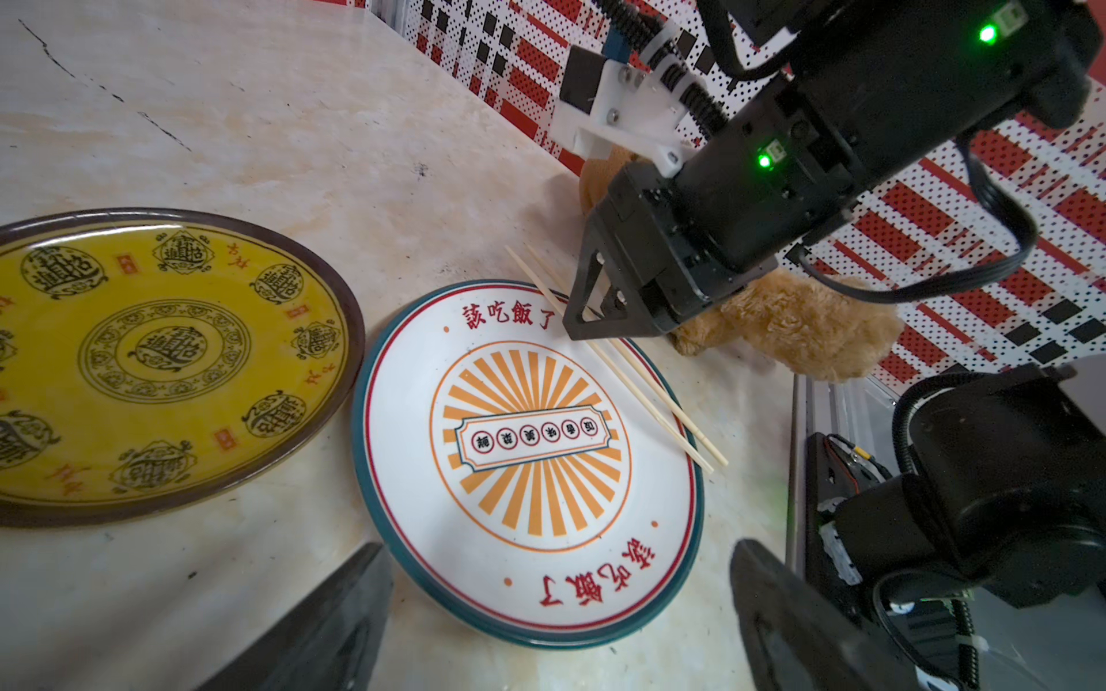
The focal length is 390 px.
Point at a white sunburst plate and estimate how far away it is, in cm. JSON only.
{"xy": [407, 455], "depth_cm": 18.2}
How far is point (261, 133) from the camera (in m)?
0.29
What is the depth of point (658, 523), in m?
0.21
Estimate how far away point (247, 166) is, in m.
0.26
